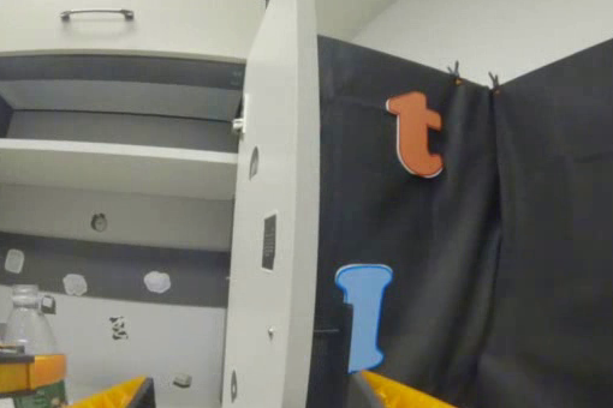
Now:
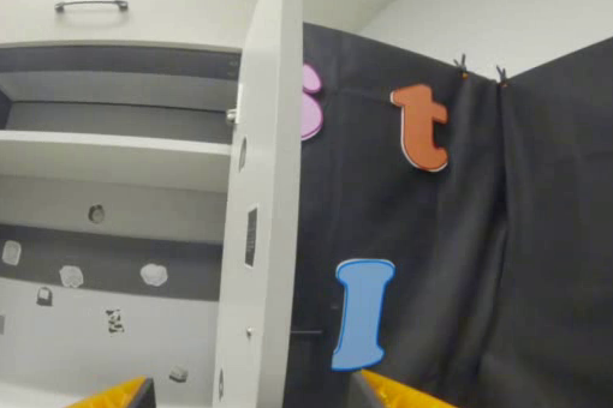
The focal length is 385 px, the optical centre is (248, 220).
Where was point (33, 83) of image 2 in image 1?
[35, 92]
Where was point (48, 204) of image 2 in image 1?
[51, 212]
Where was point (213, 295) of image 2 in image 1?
[219, 301]
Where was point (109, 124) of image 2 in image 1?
[111, 132]
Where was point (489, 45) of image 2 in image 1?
[482, 51]
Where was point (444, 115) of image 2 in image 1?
[438, 122]
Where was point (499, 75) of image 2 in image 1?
[491, 81]
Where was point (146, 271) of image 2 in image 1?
[149, 279]
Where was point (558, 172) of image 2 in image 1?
[551, 176]
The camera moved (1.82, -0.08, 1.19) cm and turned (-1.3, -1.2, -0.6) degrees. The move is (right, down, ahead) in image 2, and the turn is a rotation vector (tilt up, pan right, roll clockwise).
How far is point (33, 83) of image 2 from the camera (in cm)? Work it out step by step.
Same point in image 1: (35, 92)
Lens distortion: too large to triangulate
Depth: about 58.5 cm
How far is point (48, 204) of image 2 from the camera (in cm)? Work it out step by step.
Same point in image 1: (51, 212)
Lens distortion: too large to triangulate
Depth: about 69.1 cm
